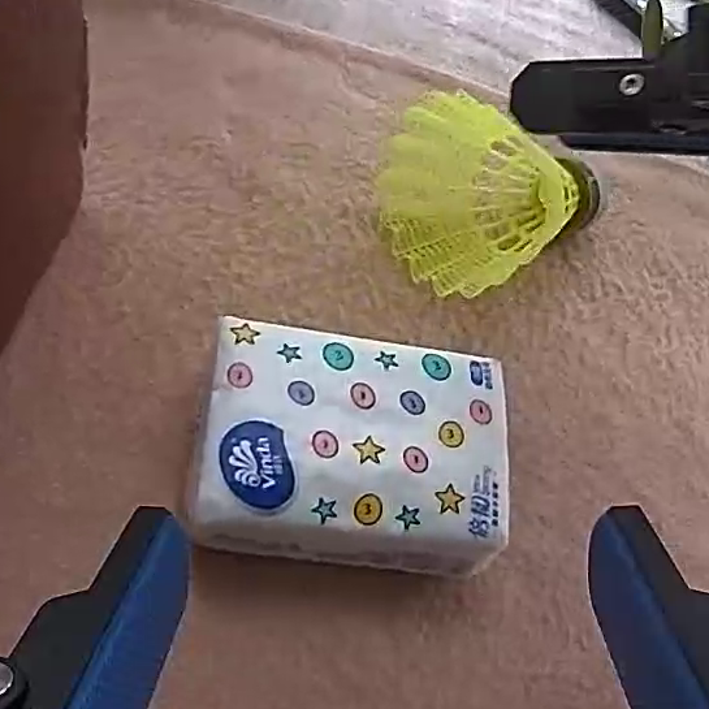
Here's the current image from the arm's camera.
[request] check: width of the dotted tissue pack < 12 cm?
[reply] yes
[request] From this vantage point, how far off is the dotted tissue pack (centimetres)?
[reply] 17.7
